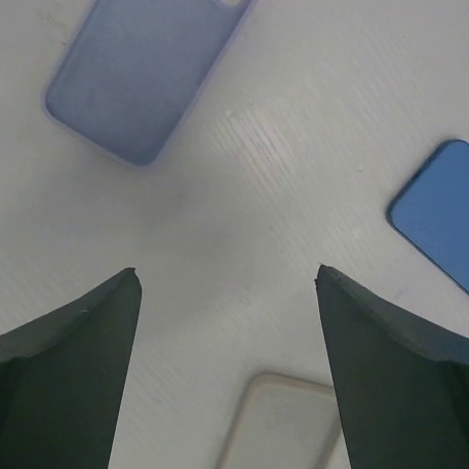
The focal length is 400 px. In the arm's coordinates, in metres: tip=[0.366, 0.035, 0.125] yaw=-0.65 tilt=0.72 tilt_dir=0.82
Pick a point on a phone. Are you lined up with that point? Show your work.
Phone: at (458, 209)
Going straight down, the gripper lands at: (216, 228)
Offset right in the image ~ 0.161 m
Offset up in the image ~ 0.009 m
Image right, in the arm's axes = (cos(yaw), sin(yaw)) = (cos(-0.65), sin(-0.65)) = (0.796, -0.605)
Image up, in the arm's axes = (-sin(yaw), cos(yaw)) = (0.605, 0.796)
Move = offset right * image right + offset up * image up = 0.161 * (0.796, -0.605) + 0.009 * (0.605, 0.796) = (0.134, -0.090) m
Goal = tip + move = (0.366, 0.035) + (0.134, -0.090) = (0.500, -0.055) m
Length of the move = sqrt(0.134**2 + (-0.090)**2) = 0.161 m
Lined up (within 0.02 m)? 0.161 >= 0.02, so no
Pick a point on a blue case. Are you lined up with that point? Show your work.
Blue case: at (154, 33)
Going straight down, the gripper lands at: (216, 228)
Offset right in the image ~ -0.034 m
Offset up in the image ~ 0.115 m
Image right, in the arm's axes = (cos(yaw), sin(yaw)) = (cos(-0.65), sin(-0.65)) = (0.796, -0.605)
Image up, in the arm's axes = (-sin(yaw), cos(yaw)) = (0.605, 0.796)
Move = offset right * image right + offset up * image up = -0.034 * (0.796, -0.605) + 0.115 * (0.605, 0.796) = (0.043, 0.112) m
Goal = tip + move = (0.366, 0.035) + (0.043, 0.112) = (0.409, 0.147) m
Length of the move = sqrt(0.043**2 + 0.112**2) = 0.120 m
Lined up (within 0.02 m)? 0.120 >= 0.02, so no
